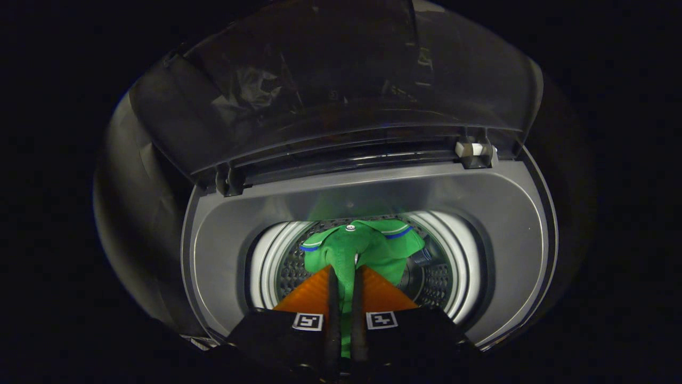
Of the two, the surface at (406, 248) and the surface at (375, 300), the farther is the surface at (406, 248).
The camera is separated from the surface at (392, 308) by 74 mm.
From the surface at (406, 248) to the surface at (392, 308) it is 91 mm.
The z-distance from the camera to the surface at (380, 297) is 88 mm.
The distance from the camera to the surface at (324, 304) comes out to 84 mm.
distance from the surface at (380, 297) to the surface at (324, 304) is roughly 36 mm
